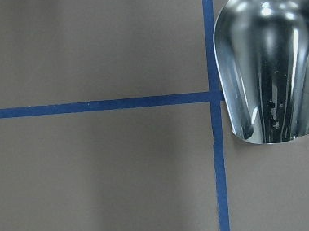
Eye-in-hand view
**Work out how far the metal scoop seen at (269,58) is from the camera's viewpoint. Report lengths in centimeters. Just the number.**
31.8

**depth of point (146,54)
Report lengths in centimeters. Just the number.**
37.2

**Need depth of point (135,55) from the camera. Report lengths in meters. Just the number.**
0.374

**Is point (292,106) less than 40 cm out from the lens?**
Yes.

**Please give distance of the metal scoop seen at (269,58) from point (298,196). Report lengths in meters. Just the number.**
0.134

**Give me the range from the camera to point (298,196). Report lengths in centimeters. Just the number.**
34.9

